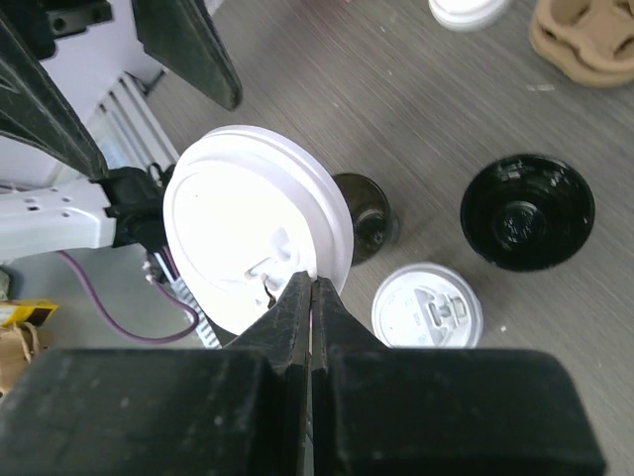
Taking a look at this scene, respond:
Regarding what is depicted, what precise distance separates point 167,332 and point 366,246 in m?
0.332

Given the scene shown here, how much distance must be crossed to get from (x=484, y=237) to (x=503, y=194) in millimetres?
45

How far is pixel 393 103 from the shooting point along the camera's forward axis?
44.5cm

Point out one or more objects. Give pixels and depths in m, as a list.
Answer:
- empty black cup (527,211): 0.364 m
- round white lid (256,223): 0.144 m

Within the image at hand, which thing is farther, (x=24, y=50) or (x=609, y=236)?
(x=609, y=236)

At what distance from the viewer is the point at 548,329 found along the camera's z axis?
0.362 m

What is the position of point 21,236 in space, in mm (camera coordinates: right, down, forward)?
(-278, -1, 359)

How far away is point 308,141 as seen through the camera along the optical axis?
490 millimetres

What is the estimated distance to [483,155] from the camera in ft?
1.309

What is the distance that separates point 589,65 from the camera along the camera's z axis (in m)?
0.312

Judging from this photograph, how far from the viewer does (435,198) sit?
1.367 feet

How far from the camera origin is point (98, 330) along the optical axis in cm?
63.1

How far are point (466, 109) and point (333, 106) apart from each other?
0.157 metres

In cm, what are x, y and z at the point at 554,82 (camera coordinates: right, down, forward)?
(23.1, -15.1, 37.5)

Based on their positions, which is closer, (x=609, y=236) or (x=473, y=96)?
(x=609, y=236)

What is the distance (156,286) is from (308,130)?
1.034 feet

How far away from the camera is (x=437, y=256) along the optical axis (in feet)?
1.348

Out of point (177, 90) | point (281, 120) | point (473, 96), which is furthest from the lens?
point (177, 90)
